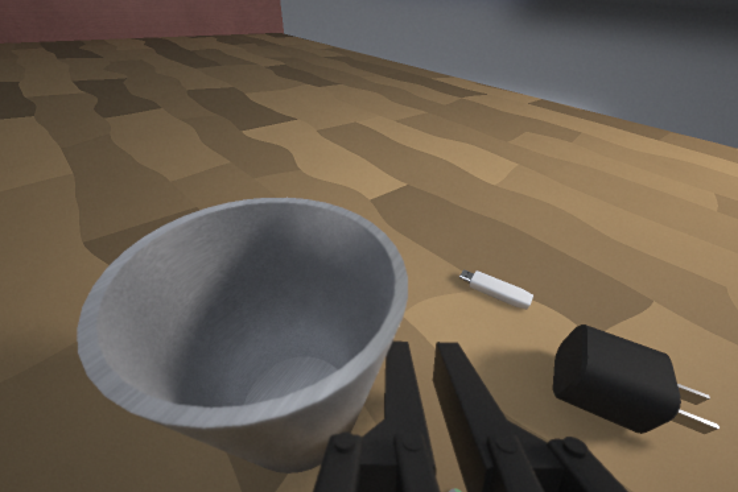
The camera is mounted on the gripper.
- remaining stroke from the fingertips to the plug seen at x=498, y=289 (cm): 5.8
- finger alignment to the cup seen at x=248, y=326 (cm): 6.6 to the left, 1.6 up
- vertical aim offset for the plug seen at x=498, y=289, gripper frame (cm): 1.0 up
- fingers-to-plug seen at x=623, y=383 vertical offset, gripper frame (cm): 0.3 down
